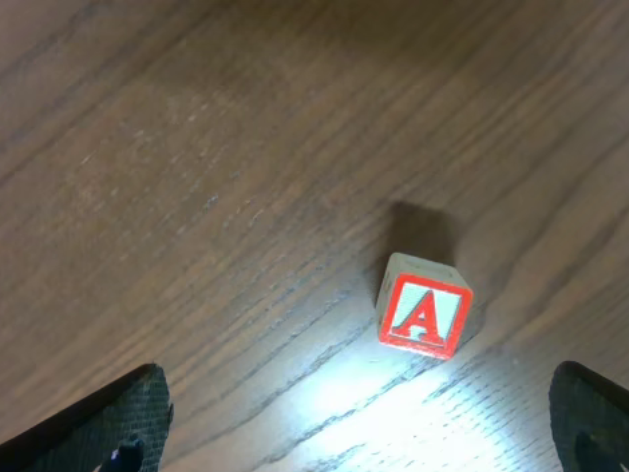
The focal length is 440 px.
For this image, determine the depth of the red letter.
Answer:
16.3 cm.
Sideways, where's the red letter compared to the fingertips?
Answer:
2.5 cm right.
